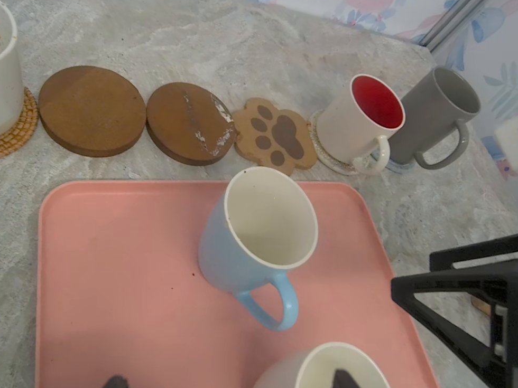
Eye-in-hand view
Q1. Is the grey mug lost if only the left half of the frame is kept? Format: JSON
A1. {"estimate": "yes"}

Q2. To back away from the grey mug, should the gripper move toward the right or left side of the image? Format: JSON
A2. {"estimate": "left"}

